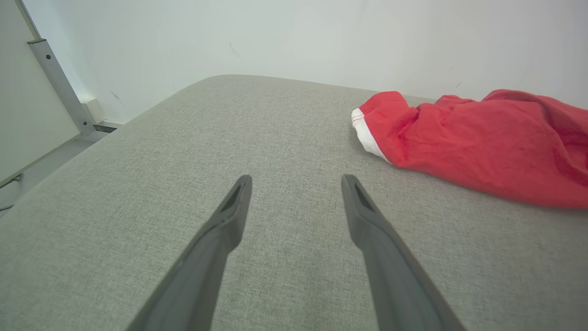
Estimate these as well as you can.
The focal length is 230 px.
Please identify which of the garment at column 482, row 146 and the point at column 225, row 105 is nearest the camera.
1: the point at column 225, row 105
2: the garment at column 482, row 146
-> 2
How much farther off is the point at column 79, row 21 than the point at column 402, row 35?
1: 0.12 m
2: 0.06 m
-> 1
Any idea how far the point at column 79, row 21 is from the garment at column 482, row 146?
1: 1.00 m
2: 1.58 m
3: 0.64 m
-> 1
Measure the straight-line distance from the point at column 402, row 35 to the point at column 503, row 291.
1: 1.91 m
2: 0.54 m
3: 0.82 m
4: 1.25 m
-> 2
